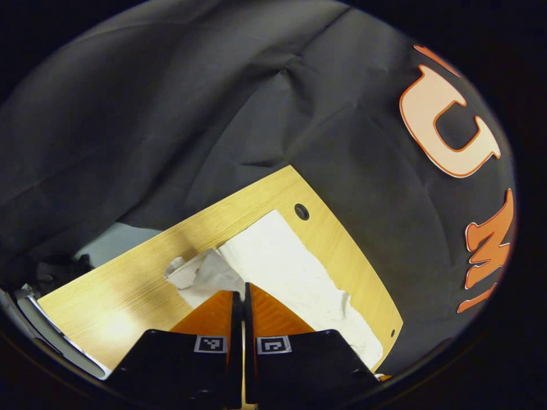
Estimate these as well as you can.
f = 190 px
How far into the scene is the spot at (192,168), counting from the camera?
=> 0.53 m
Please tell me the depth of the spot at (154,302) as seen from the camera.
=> 0.18 m
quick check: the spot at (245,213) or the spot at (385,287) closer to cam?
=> the spot at (245,213)
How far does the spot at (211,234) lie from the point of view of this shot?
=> 0.31 m
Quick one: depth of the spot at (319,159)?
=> 0.54 m
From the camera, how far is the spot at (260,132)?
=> 0.47 m
